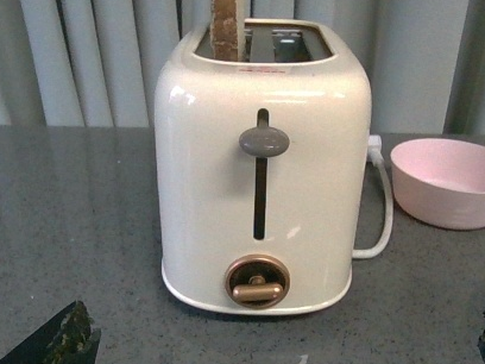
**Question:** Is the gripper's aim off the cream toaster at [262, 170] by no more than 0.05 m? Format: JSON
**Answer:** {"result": true}

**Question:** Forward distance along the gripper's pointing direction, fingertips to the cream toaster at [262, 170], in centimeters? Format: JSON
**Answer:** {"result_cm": 14.6}

